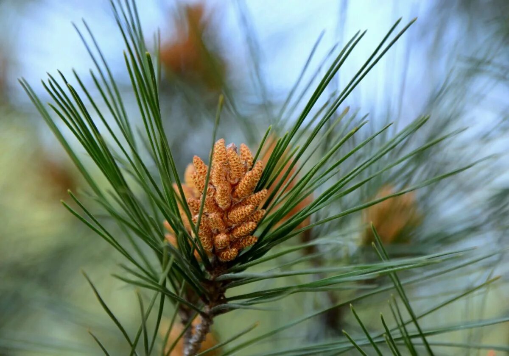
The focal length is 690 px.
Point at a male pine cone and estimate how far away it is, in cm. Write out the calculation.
Location: (226, 200)
Endpoints: (223, 139), (226, 261)
Size in pixels = sqrt((226 - 223)**2 + (261 - 139)**2) = 122 px
Real size ~ 4.0 cm
Distance = focal length * real size / size in pixels = 690 * 4.0 / 122 = 22.6 cm
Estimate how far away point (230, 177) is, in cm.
22.6
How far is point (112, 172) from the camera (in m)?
0.207
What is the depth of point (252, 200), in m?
0.224
